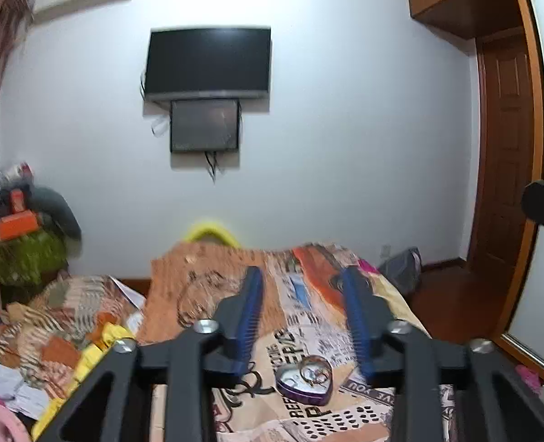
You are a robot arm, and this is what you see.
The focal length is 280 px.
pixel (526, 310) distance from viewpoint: 866 millimetres
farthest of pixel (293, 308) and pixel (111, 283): pixel (111, 283)
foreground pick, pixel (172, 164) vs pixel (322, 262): pixel (322, 262)
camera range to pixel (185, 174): 1557 millimetres
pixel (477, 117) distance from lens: 1693 millimetres
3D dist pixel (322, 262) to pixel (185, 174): 976 millimetres
